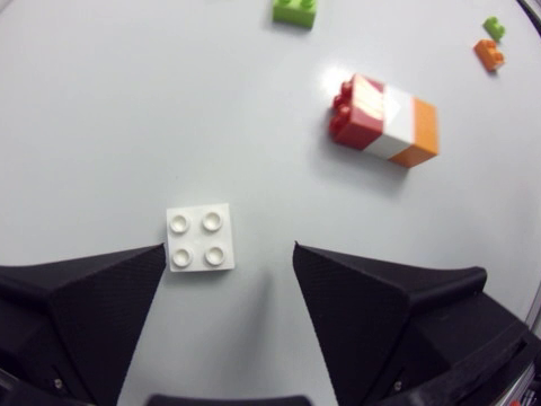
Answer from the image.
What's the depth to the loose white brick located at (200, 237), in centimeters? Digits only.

11.6

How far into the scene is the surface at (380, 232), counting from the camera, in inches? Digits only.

5.6

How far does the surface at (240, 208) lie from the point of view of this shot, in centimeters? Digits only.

13.9

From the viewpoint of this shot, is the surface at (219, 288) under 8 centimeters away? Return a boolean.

false

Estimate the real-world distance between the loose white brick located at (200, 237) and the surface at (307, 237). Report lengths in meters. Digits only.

0.058

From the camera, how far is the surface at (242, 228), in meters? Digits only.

0.138

